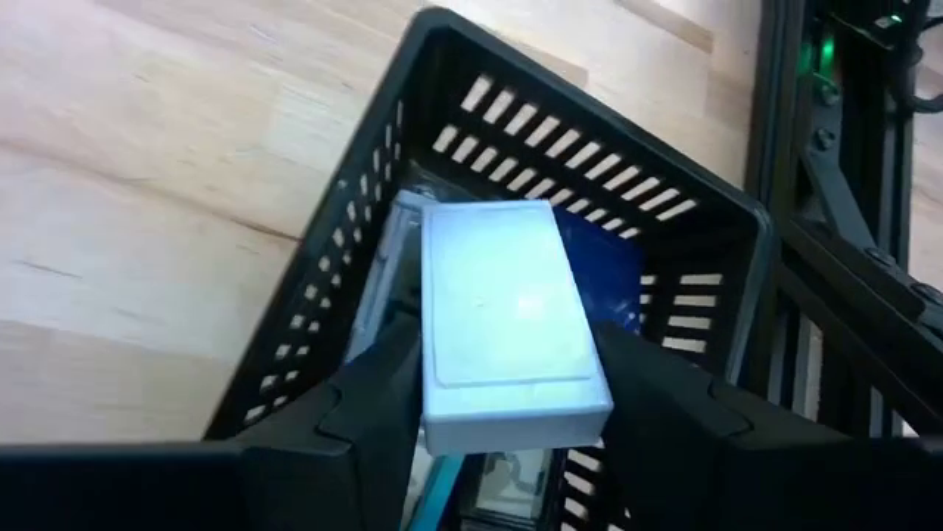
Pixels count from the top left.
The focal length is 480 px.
Reaching the black ribbed tray at (693, 207) means the fingers travel 0.056 m right, 0.021 m up and 0.043 m forward.
Reaching the white rectangular block at (509, 317) means the fingers travel 0.002 m left, 0.010 m up and 0.007 m back.
